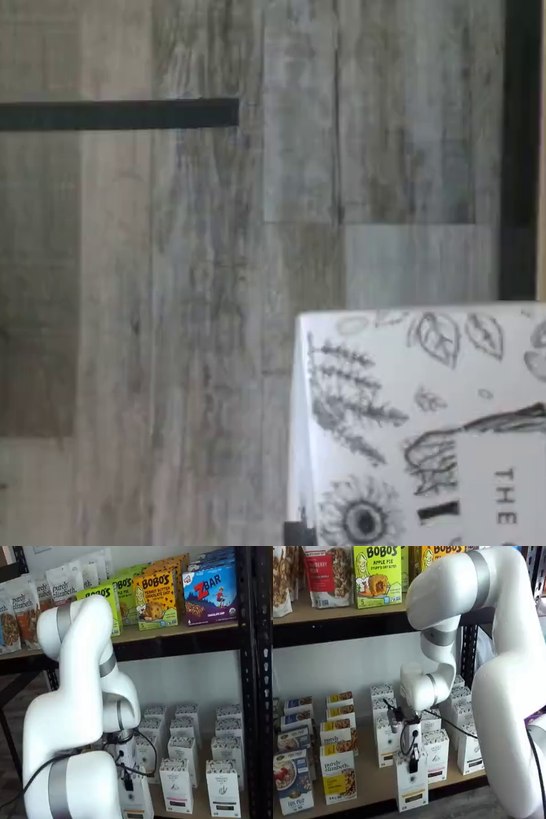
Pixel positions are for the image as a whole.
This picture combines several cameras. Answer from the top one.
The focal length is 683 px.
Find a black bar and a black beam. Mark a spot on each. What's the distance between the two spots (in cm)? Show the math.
Black bar: pixel (71, 114), depth ≈ 44.5 cm
Black beam: pixel (523, 149), depth ≈ 43.4 cm
Gap across the image ≈ 28.8 cm
Depth gap = 44.5 - 43.4 = 1.1 cm
Distance = sqrt(gap across the image^2 + depth gap^2) = sqrt(28.8^2 + 1.1^2) = 28.8 cm
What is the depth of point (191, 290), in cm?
44.1
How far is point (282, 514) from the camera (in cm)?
43.6
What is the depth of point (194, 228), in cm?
44.1
